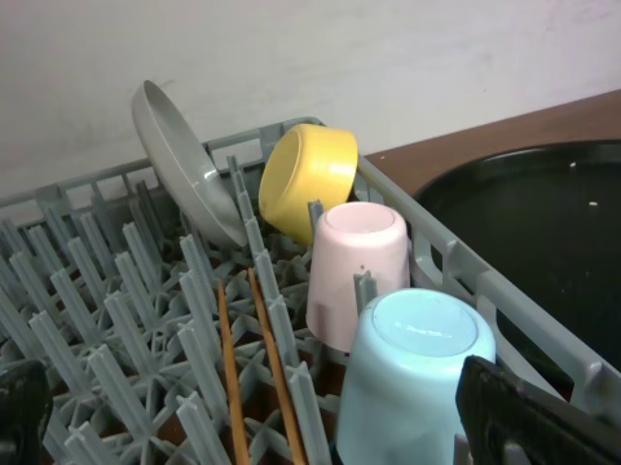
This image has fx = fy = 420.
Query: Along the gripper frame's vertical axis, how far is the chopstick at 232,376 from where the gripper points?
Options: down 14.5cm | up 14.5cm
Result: down 14.5cm
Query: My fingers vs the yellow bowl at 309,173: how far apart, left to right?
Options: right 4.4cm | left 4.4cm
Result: right 4.4cm
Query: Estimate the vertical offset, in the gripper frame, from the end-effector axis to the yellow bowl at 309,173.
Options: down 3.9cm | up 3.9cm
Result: down 3.9cm
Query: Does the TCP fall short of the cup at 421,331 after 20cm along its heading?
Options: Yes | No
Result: No
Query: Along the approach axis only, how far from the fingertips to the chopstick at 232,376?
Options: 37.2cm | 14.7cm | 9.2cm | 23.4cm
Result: 14.7cm
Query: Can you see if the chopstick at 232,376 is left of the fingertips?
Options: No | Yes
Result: Yes
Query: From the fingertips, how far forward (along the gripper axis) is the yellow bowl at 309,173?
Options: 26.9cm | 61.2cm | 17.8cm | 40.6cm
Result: 26.9cm
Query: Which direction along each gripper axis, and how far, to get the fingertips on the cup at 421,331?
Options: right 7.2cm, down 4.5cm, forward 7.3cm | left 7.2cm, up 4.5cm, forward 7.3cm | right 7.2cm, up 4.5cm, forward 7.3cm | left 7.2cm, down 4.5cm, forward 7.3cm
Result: right 7.2cm, down 4.5cm, forward 7.3cm
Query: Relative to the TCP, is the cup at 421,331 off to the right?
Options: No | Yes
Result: Yes
